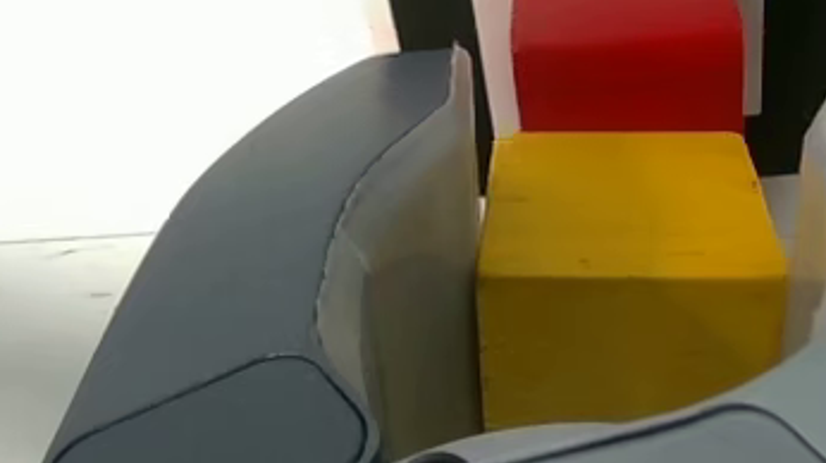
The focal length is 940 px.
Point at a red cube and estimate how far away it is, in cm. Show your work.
Pixel: (621, 32)
Endpoints: (512, 34), (743, 34)
Span in pixels = 743 - 512 = 231 px
Physical span: about 4.0 cm
Depth = focal length * physical span / span in pixels = 940 * 4.0 / 231 = 16.3 cm
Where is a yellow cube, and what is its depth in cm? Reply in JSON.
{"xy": [631, 278], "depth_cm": 11.7}
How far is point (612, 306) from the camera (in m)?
0.119
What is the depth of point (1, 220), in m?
0.247
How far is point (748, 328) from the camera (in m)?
0.118
